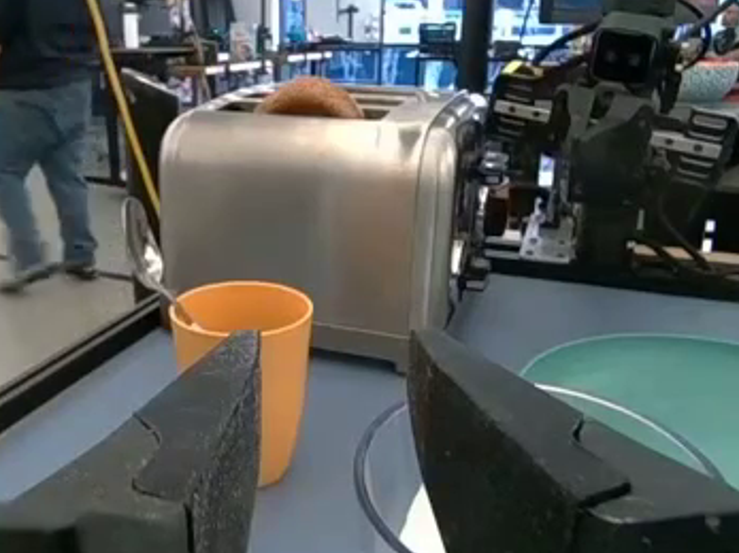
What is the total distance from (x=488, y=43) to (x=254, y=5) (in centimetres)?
418.0

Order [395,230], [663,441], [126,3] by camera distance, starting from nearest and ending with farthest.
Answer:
[663,441] → [395,230] → [126,3]

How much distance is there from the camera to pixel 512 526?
0.251ft

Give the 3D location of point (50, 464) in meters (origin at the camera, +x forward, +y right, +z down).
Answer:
(0.402, -0.194, 0.115)

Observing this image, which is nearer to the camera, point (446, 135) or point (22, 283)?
point (446, 135)

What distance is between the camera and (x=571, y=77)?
1.945 ft

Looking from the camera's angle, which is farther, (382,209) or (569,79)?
(569,79)

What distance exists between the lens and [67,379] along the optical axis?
488 millimetres

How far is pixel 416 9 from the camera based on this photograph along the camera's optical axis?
485.9cm

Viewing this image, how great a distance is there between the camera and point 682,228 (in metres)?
0.78

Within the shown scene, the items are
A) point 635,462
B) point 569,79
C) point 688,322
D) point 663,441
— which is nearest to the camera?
point 635,462

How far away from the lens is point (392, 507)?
1.286 ft

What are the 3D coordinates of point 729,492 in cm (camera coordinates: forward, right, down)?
(6.6, 3.1, 1.9)

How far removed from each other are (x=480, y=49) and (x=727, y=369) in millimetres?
788

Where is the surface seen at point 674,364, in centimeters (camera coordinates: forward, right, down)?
(52.1, 21.3, 6.2)

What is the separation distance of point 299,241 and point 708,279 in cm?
44.1

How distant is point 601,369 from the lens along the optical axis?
0.51m

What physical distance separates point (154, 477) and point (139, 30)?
4230mm

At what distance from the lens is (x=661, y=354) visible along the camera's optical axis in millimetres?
526

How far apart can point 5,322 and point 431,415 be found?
9.373 ft

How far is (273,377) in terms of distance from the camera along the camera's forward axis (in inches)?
14.49

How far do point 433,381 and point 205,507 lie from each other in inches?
1.69

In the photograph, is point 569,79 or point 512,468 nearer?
point 512,468
